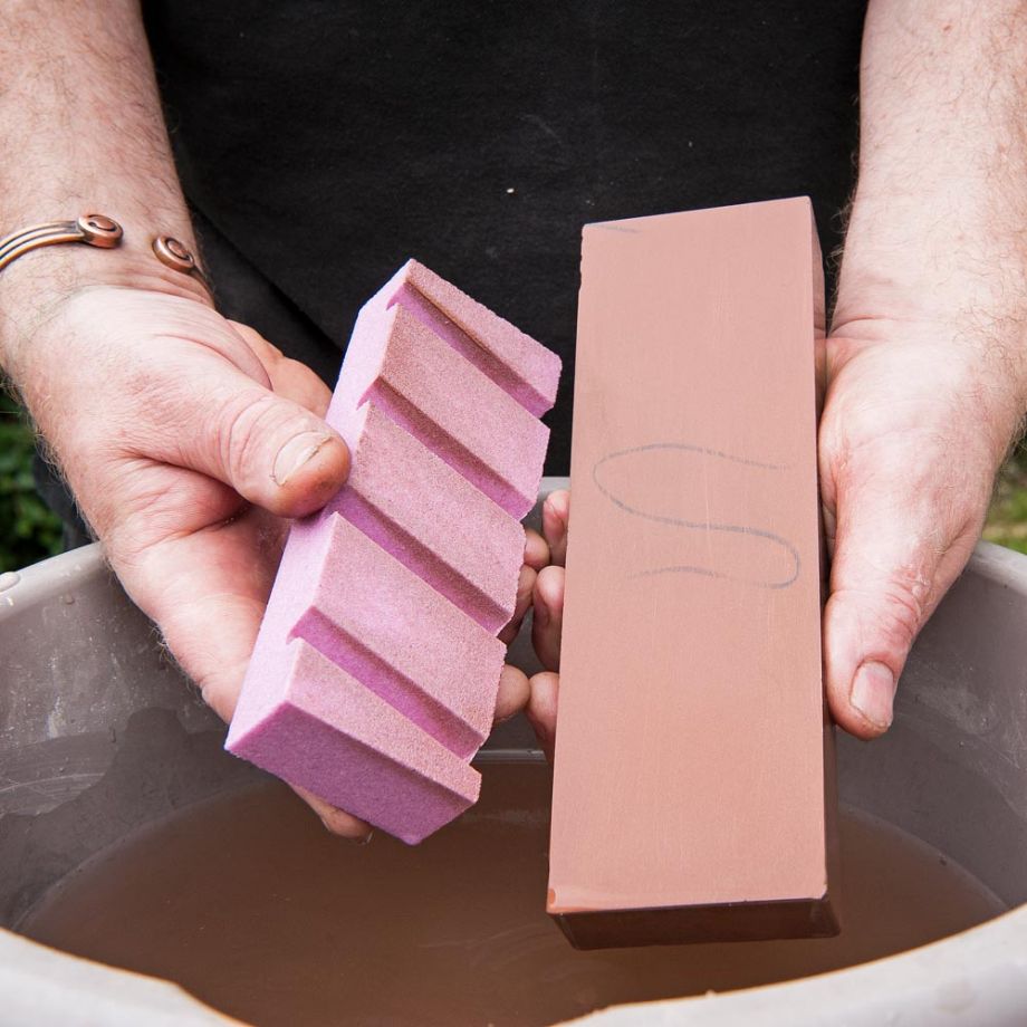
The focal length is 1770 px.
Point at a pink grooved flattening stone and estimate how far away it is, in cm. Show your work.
Pixel: (346, 742)
Endpoints: (248, 680), (458, 814)
Span in the image = sqrt((458 - 248)^2 + (814 - 680)^2) = 249 px
Real span: about 6.3 cm
Depth = focal length * real span / span in the image = 1770 * 6.3 / 249 = 44.8 cm
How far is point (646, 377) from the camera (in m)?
0.528
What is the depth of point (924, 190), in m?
0.585
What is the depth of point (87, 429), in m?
0.535
